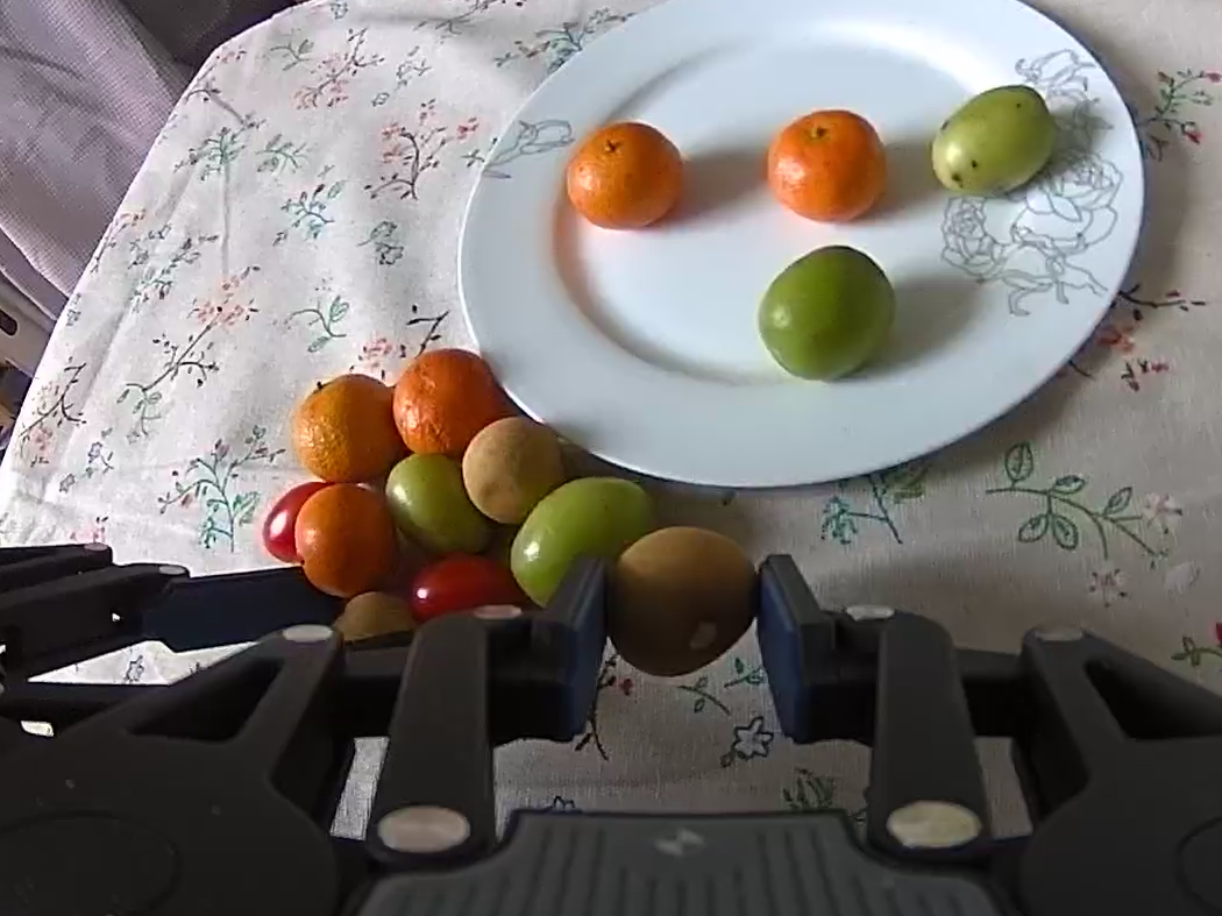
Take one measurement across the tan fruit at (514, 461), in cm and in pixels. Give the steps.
Actual size ≈ 2.6 cm
Edges: (473, 503), (548, 428)
Size in pixels = √((548 − 473)² + (503 − 428)²) = 106 px
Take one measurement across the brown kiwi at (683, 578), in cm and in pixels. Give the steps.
Actual size ≈ 2.4 cm
Edges: (683, 526), (683, 674)
Size in pixels = 674 − 526 = 148 px
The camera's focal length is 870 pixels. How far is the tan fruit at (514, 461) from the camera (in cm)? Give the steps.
Depth = focal length × actual size / size in pixels = 870 × 2.6 / 106 = 21.3 cm
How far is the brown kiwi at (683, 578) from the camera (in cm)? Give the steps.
Depth = focal length × actual size / size in pixels = 870 × 2.4 / 148 = 14.1 cm
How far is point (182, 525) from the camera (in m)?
0.258
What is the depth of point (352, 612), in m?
0.193
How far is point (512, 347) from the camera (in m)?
0.236
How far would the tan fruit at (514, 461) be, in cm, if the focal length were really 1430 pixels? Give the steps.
Depth = focal length × actual size / size in pixels = 1430 × 2.6 / 106 = 35.1 cm
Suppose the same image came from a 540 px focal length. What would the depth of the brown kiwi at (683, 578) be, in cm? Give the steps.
Depth = focal length × actual size / size in pixels = 540 × 2.4 / 148 = 8.8 cm
